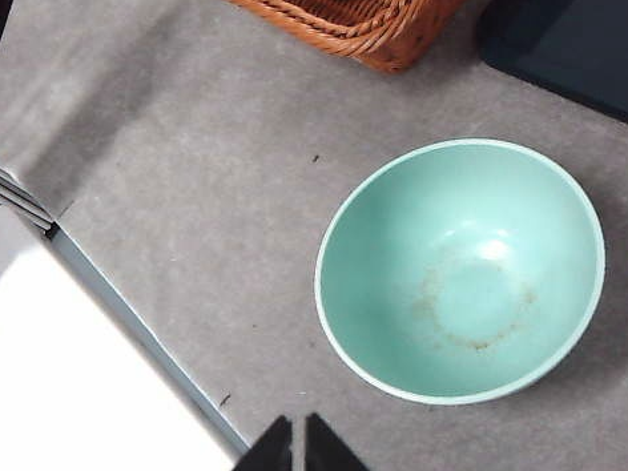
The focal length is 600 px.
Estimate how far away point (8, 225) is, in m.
0.491
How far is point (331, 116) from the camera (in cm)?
38.2
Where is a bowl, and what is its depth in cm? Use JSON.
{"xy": [461, 272], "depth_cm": 30.9}
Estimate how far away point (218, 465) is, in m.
0.330
